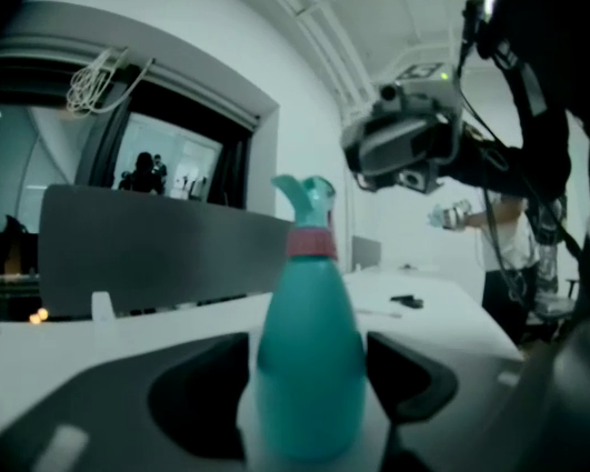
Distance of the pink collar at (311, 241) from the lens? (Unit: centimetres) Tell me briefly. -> About 8.8 cm.
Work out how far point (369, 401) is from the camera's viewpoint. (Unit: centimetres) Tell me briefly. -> Close to 9.7 cm.
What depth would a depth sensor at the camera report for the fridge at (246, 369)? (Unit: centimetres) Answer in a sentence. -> I'd need a view that shows the fridge, and this one doesn't.
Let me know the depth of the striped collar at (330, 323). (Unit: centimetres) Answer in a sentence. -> I'd need a view that shows the striped collar, and this one doesn't.
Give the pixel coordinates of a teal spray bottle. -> (308, 368)
